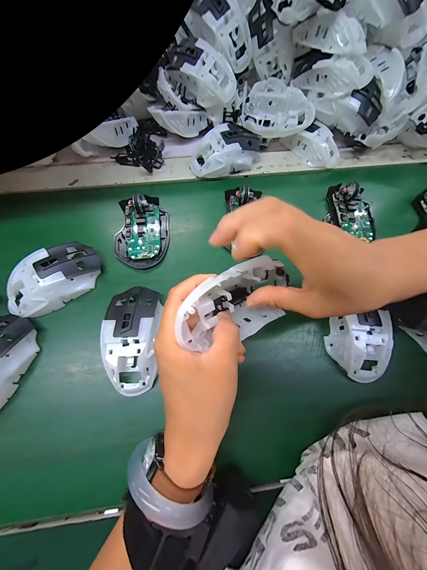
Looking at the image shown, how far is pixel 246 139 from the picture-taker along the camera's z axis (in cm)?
31.5

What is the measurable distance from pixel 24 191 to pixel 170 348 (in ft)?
1.198

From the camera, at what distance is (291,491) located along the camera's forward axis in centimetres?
17.0

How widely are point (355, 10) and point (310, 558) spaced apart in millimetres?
574

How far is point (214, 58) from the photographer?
299mm

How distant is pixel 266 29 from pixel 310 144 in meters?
0.183

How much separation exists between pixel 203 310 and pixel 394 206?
0.370m

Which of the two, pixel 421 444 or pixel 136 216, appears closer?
pixel 421 444

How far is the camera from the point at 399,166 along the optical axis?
0.358 meters

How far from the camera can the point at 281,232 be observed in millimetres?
109

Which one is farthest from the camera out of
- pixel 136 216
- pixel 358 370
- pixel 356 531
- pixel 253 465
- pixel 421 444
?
pixel 136 216

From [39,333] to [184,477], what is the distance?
22.7 cm

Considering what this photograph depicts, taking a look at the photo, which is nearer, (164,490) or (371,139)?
(164,490)

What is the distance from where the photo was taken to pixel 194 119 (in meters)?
0.345

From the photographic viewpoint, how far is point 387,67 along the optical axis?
0.302 meters

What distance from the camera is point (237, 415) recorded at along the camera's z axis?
0.218 m

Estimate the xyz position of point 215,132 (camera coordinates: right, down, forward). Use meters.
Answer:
(0.003, -0.232, 0.308)

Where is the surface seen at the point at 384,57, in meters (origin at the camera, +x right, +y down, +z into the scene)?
(0.260, -0.345, 0.307)

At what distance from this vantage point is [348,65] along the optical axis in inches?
11.18

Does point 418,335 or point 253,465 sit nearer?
point 253,465

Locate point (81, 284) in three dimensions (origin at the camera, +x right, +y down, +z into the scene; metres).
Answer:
(-0.163, -0.001, 0.248)

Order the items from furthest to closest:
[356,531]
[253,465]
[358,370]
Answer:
[358,370], [253,465], [356,531]

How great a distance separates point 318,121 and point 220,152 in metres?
0.192
